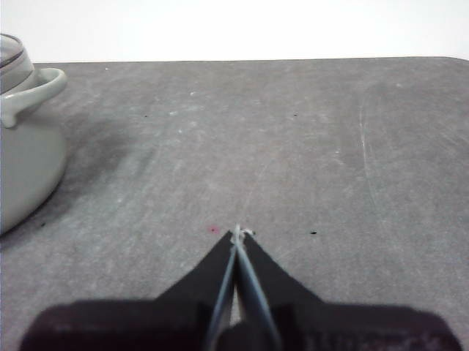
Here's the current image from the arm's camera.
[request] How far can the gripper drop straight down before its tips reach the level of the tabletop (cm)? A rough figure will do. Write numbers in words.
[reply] eleven centimetres
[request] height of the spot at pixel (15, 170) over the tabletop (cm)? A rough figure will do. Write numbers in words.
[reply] six centimetres
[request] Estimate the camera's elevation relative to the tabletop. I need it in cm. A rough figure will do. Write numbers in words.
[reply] twenty-one centimetres
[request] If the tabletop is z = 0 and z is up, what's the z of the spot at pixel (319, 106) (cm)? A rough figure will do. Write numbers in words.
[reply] zero centimetres
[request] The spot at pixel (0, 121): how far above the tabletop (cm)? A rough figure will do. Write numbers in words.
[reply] ten centimetres
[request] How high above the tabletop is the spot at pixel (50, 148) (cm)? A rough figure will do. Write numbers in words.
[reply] six centimetres
